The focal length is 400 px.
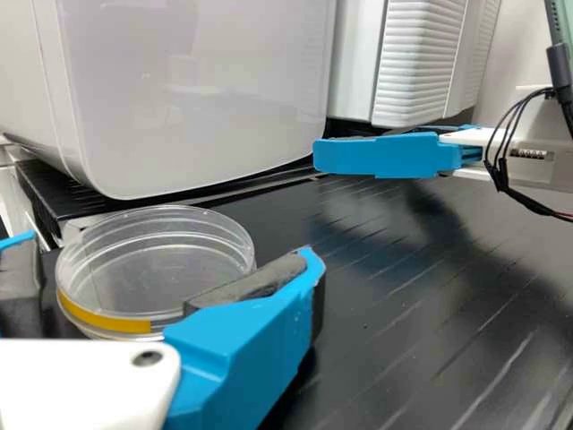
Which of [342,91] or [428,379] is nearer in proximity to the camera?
[428,379]

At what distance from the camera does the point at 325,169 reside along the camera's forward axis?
0.34 metres

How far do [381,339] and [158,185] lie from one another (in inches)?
7.97

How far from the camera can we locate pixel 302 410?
14.8 centimetres

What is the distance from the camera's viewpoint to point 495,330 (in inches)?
7.76

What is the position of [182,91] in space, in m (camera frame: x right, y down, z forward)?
(-0.075, -0.088, 0.298)

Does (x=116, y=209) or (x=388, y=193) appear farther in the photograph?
(x=388, y=193)

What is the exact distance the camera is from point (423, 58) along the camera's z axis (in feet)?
1.40

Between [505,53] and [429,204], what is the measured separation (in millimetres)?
414

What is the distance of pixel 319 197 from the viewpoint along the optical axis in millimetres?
355

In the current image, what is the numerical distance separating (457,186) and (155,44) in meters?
0.30

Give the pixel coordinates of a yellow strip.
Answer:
[99, 319]

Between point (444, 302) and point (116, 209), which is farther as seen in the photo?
point (116, 209)

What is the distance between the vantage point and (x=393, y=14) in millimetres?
407

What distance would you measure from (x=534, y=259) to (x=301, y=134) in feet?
0.80

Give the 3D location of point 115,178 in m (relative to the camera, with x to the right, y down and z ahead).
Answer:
(-0.116, -0.023, 0.280)

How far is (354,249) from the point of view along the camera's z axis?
268 millimetres

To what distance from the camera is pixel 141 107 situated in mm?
278
